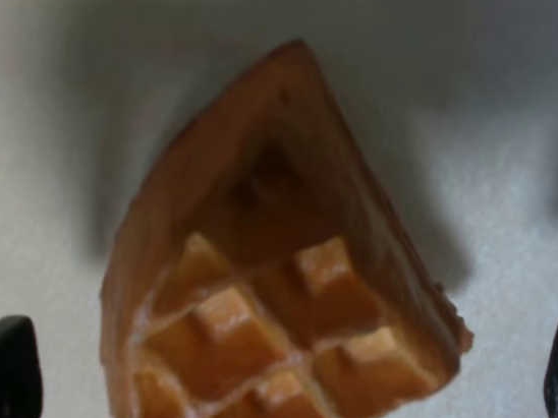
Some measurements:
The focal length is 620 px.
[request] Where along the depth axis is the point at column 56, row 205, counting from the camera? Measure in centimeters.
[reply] Approximately 13.7cm
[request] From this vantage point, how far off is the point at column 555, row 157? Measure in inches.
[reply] Approximately 5.7in
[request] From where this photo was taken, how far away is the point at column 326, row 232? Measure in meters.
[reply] Approximately 0.115m
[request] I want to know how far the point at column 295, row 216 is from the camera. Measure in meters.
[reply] Approximately 0.116m
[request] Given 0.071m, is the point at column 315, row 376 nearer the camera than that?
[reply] No
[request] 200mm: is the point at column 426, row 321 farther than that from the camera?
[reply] No
